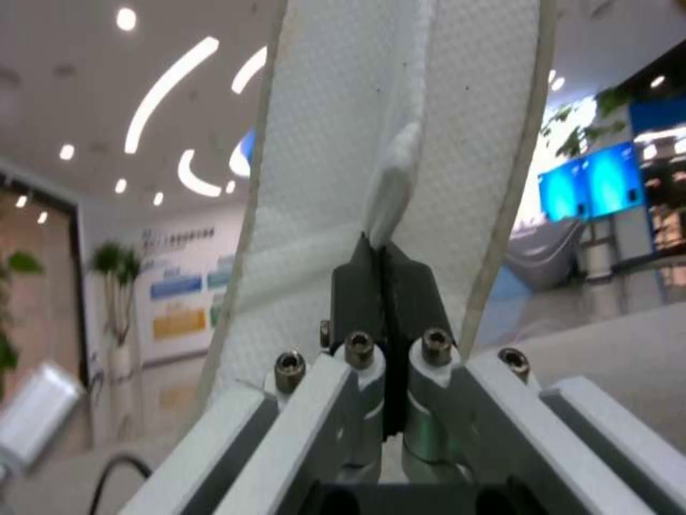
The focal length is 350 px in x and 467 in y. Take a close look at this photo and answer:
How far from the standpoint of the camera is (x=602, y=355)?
6.761 feet

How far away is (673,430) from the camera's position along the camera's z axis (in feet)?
3.782

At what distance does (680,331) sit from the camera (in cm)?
214.9

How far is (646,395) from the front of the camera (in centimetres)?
142.9

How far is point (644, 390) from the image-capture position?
149.2cm

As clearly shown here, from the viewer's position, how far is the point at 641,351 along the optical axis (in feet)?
6.465

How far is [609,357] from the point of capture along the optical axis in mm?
1980

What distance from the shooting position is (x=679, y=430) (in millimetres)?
1147
